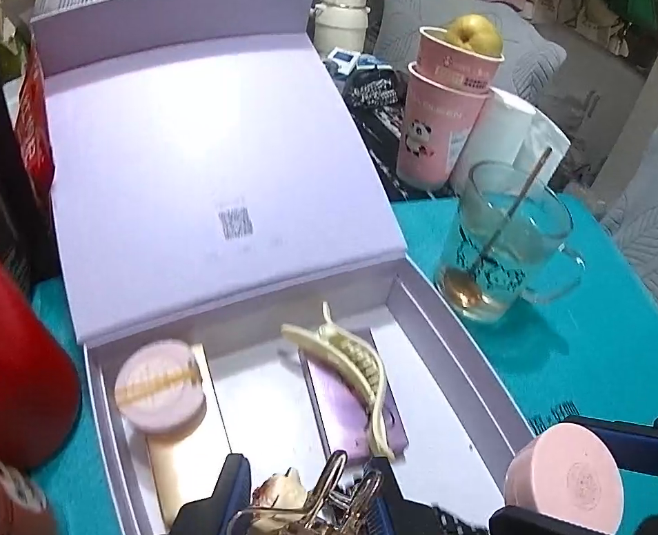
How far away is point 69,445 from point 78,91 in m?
0.25

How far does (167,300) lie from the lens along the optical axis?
0.757ft

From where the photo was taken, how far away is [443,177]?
45.6 cm

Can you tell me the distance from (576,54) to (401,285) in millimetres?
2165

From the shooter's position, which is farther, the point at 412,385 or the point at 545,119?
the point at 545,119

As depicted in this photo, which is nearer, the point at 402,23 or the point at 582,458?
the point at 582,458

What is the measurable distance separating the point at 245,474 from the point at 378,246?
0.20 metres

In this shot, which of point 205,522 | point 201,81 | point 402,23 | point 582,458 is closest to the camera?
point 205,522

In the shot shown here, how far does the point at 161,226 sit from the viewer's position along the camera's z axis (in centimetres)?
24.3

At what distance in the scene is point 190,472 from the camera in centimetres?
18.4

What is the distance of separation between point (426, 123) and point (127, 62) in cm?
28.0

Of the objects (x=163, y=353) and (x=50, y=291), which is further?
(x=50, y=291)

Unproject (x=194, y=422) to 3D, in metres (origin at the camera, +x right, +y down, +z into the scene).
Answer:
(-0.071, 0.079, 0.203)

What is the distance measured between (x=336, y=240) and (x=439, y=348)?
3.93 inches

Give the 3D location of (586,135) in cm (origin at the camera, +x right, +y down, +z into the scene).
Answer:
(132.5, -75.5, 184.5)

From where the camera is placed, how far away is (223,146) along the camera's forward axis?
274 mm

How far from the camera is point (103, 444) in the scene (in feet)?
0.57

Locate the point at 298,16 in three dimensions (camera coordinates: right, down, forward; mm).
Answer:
(-21, -222, 323)

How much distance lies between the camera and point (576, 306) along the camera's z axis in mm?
370

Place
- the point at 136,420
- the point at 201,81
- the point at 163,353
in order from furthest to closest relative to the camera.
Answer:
the point at 201,81 → the point at 163,353 → the point at 136,420

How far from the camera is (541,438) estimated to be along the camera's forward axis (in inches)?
4.87

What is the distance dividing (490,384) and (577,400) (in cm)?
12.8

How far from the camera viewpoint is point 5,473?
150mm
